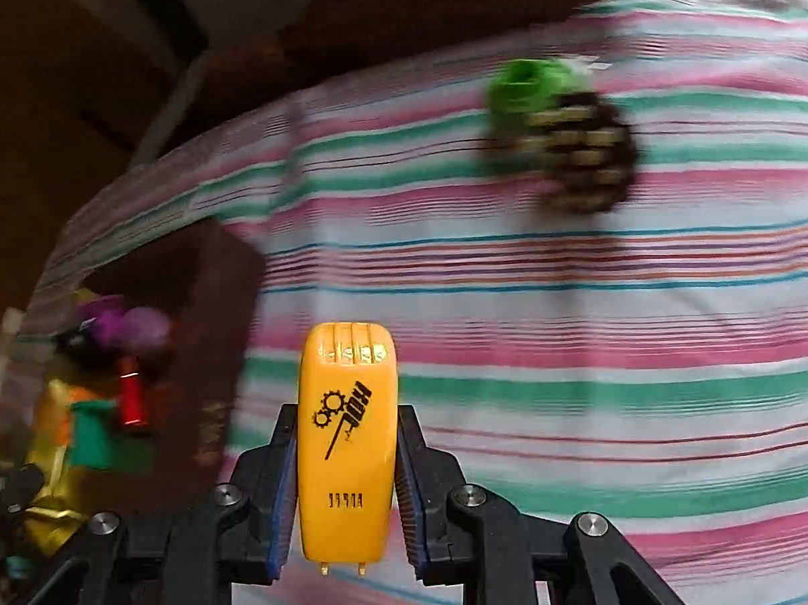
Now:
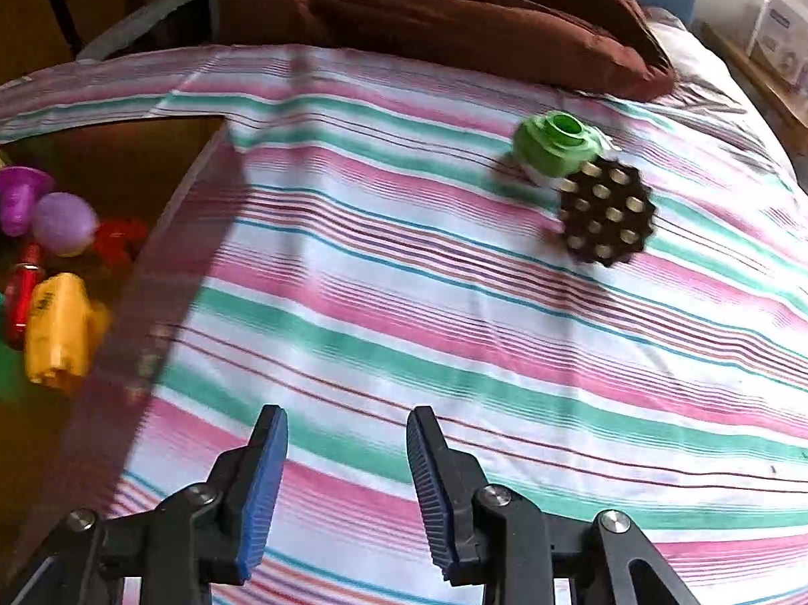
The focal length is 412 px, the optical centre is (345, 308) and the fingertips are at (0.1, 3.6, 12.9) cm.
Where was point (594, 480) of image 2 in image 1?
[621, 467]
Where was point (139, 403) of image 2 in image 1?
[215, 463]
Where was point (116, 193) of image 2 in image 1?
[179, 295]
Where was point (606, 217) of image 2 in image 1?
[578, 163]
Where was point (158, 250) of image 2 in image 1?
[206, 338]
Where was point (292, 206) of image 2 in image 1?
[302, 265]
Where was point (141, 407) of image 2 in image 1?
[217, 466]
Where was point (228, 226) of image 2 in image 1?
[256, 299]
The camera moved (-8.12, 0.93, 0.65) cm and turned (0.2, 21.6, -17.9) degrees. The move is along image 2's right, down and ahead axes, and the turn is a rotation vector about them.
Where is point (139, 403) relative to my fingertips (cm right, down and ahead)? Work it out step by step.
Match in image 1: (215, 463)
Lens distortion: noticeable, but triangulation still works here
Corrected for the turn = (215, 463) rotated by (-0.2, -21.6, 17.9) degrees = (-46, 417)
Parallax in x = -46 − 139 = -185 px
Pixels from centre = -46 − 345 = -391 px
Depth = (focal length × move right − pixels from centre × move ahead) / parallax = (412 × (-8.12) − (-391) × 0.65) / (-185) = (-3345.44 − (-254.15)) / (-185) = -3091.29 / (-185) = 16.7 cm
Right of the camera ≈ -9.3 cm
Down from the camera ≈ 4.3 cm
Offset = (right, down, depth) − fingertips = (-9.3, 4.3, 16.7) − (0.1, 3.6, 12.9) = (-9.4, 0.7, 3.8) cm
Is that point where the fingertips would close? no
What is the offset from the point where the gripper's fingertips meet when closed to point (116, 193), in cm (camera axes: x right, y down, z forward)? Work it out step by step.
Match in image 1: (179, 295)
Lens distortion: too large to triangulate
Estimated depth ≈ 25.7 cm
Right of the camera ≈ -16.6 cm
Down from the camera ≈ -8.4 cm
Offset = (right, down, depth) − fingertips = (-16.6, -8.4, 25.7) − (0.1, 3.6, 12.9) = (-16.7, -12.0, 12.8) cm
Is that point where the fingertips would close? no
